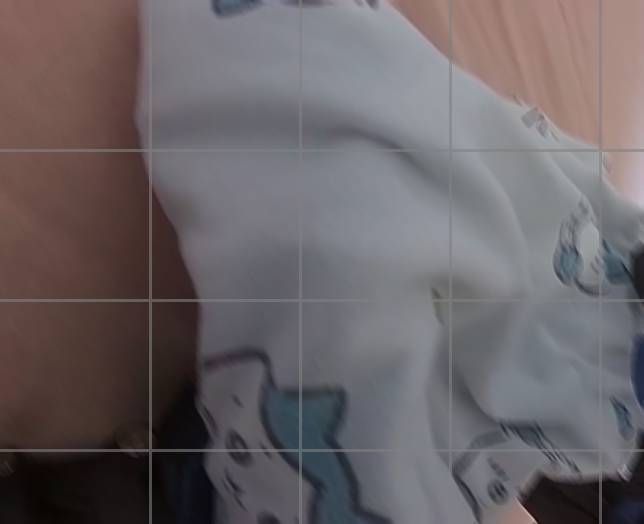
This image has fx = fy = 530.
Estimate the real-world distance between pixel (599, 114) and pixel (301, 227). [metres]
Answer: 0.227 m
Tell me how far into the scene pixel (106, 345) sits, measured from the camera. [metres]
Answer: 0.077 m
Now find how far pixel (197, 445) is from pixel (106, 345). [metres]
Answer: 0.022 m
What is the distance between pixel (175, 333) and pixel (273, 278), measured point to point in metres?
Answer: 0.030 m
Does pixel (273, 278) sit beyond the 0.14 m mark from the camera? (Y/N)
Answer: N
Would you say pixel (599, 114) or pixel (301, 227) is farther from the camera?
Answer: Pixel (599, 114)
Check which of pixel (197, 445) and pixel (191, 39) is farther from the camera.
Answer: Pixel (197, 445)
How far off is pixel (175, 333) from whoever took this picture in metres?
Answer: 0.086 m
